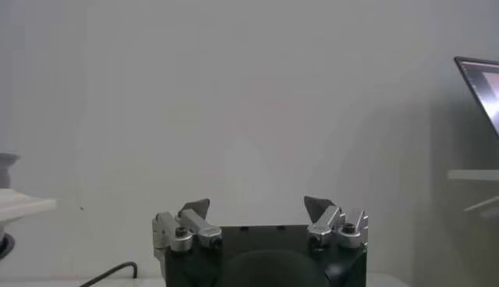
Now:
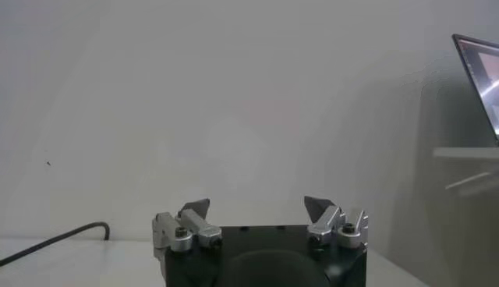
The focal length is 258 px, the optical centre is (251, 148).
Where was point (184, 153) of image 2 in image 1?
[204, 191]
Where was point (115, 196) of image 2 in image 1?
[142, 235]
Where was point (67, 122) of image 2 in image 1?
[99, 170]
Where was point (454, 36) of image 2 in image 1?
[455, 58]
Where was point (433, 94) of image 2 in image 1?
[443, 118]
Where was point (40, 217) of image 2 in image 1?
[77, 259]
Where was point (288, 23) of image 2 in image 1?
[293, 64]
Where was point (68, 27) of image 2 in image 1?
[98, 87]
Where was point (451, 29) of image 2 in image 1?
[453, 53]
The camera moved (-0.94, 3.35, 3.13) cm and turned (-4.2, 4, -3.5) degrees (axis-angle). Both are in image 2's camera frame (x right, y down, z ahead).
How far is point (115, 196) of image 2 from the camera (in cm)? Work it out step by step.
Match in image 1: (142, 235)
Lens distortion: small
Without the rotation = (142, 235) rotated by (4.2, -4, 3.5) degrees = (118, 210)
Disparity in y = 210 - 196 = 14 px
Pixels from centre = 210 - 148 = 62 px
Depth = (focal length * move down - pixels from centre * move ahead) / disparity = (258 * 3.35 - 62 * 3.13) / 14 = (864.3 - 194.06) / 14 = 670.24 / 14 = 47.9 cm
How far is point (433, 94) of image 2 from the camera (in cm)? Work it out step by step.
Match in image 1: (443, 118)
Lens distortion: small
Without the rotation = (443, 118) rotated by (4.2, -4, 3.5) degrees = (420, 111)
Disparity in y = 111 - 94 = 17 px
Pixels from centre = 111 - 148 = -37 px
Depth = (focal length * move down - pixels from centre * move ahead) / disparity = (258 * 3.35 - (-37) * 3.13) / 17 = (864.3 - (-115.81)) / 17 = 980.11 / 17 = 57.7 cm
